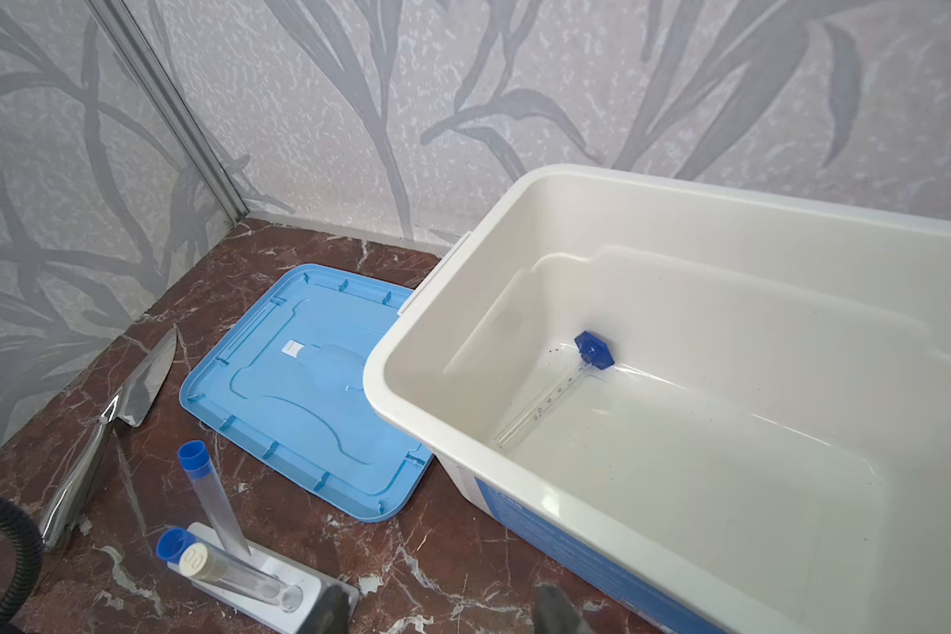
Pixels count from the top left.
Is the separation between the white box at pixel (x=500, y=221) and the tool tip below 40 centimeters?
yep
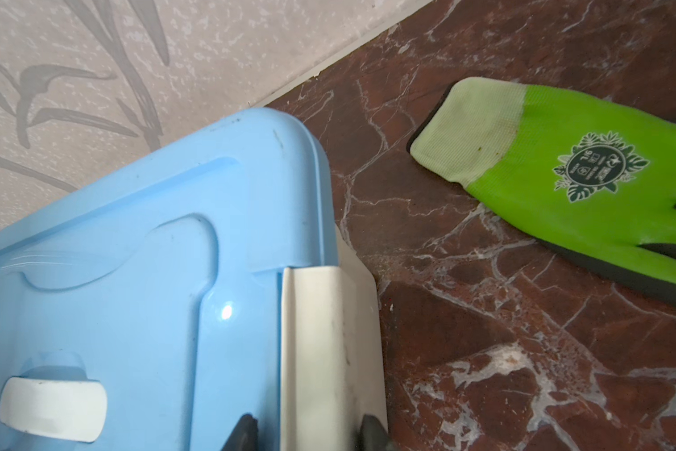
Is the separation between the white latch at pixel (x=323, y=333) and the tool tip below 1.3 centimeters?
nope
